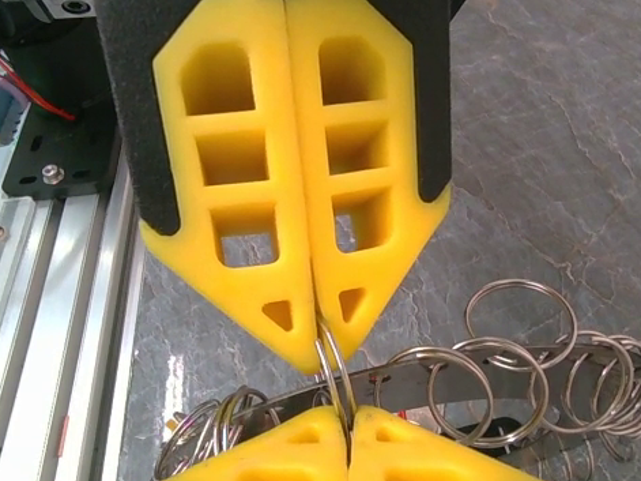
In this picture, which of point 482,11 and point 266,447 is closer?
point 266,447

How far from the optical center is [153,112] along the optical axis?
3.21 inches

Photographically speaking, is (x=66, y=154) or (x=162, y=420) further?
(x=66, y=154)

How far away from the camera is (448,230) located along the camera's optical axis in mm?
313

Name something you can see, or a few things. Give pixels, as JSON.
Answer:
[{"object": "keyring", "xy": [483, 390]}]

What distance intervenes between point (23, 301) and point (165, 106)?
279 mm

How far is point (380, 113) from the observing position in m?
0.09

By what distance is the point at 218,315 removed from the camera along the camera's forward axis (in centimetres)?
29.5

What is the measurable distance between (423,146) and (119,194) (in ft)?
1.00

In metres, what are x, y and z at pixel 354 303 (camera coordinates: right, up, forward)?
(0.006, -0.011, 0.096)

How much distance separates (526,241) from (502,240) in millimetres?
13

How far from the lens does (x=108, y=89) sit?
385 mm

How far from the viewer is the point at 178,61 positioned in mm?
81

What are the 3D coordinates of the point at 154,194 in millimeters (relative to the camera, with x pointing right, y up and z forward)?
(-26, 7, 84)

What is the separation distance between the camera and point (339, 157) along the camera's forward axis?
0.325 ft

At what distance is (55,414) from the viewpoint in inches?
10.74

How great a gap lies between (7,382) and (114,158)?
0.15m

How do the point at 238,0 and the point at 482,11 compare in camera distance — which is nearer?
the point at 238,0
